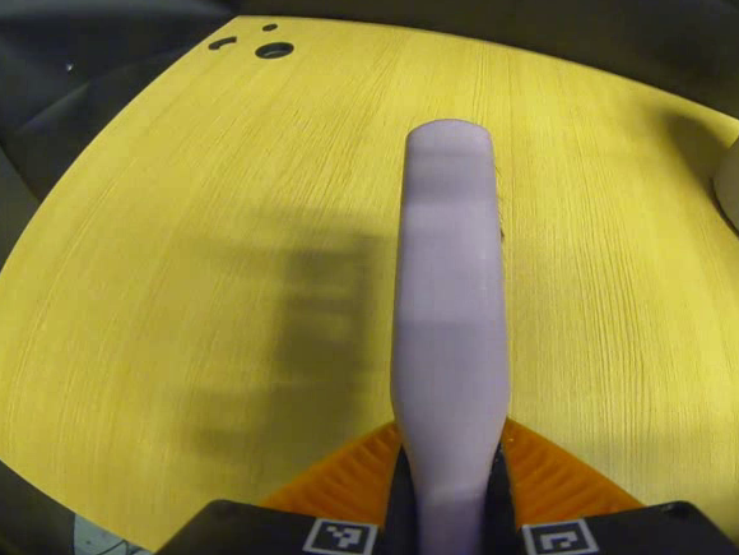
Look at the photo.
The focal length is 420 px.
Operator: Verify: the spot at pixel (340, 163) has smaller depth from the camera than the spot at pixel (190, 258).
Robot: No
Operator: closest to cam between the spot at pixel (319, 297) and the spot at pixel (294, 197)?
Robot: The closer one is the spot at pixel (319, 297).
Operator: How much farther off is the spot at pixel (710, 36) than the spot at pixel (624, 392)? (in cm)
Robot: Around 7.2cm deeper.
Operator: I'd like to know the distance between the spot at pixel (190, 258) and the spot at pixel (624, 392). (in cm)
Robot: Around 32.1cm.
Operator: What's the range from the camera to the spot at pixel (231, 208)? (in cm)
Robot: Close to 30.4cm.
